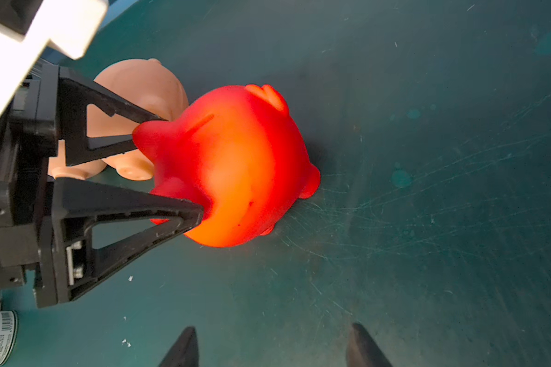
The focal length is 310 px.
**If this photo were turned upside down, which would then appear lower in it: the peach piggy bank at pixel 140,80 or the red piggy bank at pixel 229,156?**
the peach piggy bank

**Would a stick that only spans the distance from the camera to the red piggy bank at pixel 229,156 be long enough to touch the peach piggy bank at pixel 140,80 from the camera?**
no

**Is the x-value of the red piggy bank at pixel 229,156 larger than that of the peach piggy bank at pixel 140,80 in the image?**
yes

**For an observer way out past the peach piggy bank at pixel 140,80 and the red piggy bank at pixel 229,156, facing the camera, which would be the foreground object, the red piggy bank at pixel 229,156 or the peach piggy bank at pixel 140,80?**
the peach piggy bank

